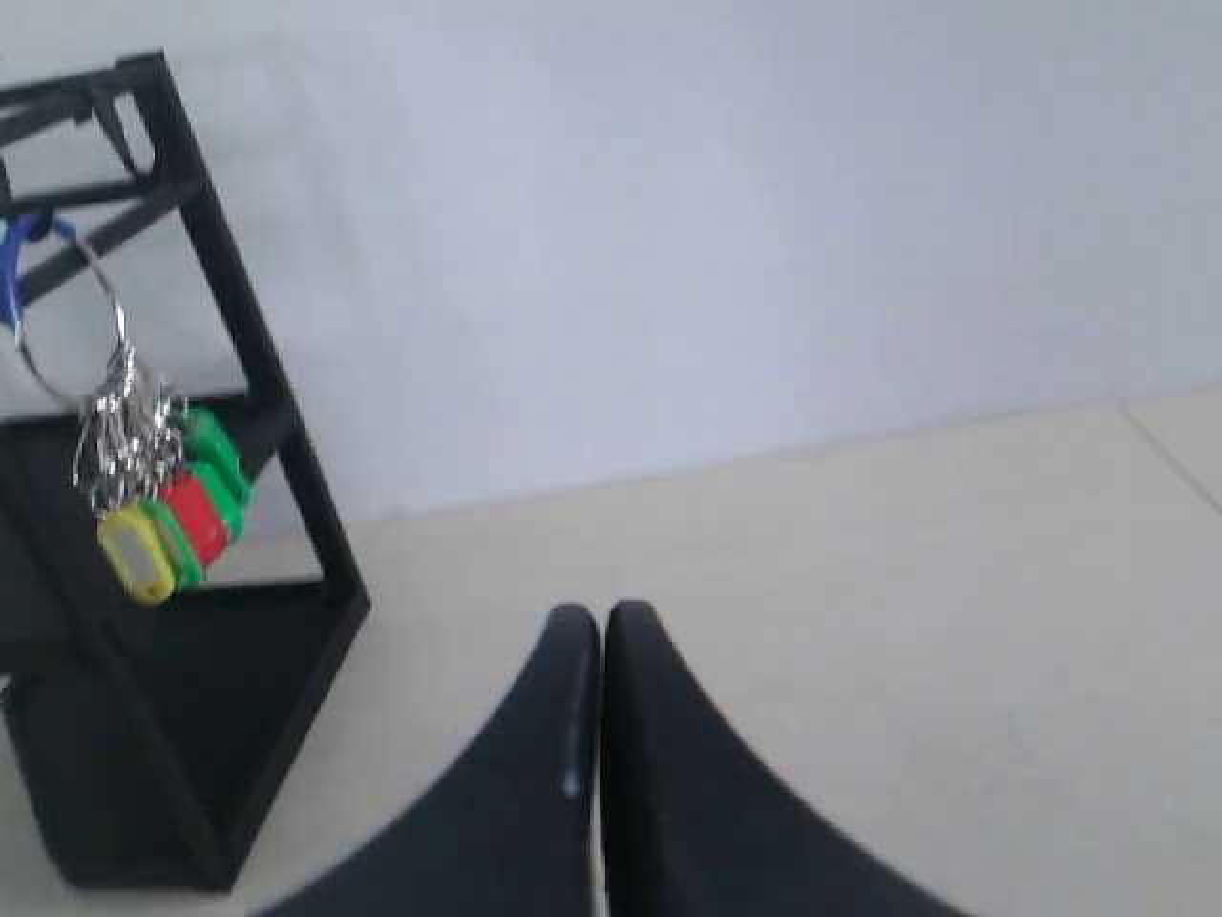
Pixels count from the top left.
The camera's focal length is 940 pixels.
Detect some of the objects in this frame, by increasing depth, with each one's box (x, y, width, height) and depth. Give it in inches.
- keyring with colorful keys: [0, 214, 254, 390], 17.7 in
- black rack: [0, 53, 370, 837], 18.6 in

